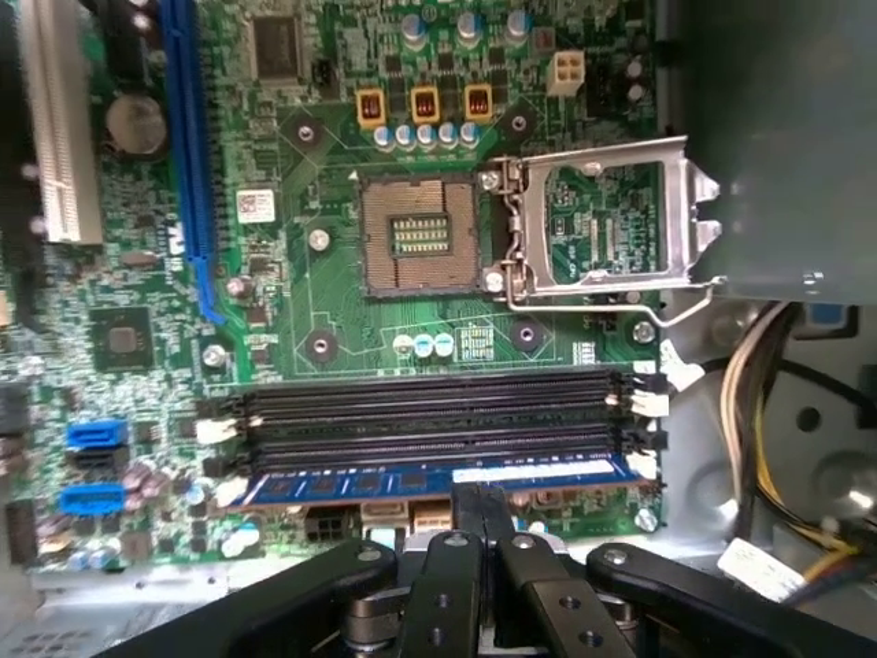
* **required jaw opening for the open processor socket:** 4 centimeters
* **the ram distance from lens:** 19 centimeters
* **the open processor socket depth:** 19 centimeters
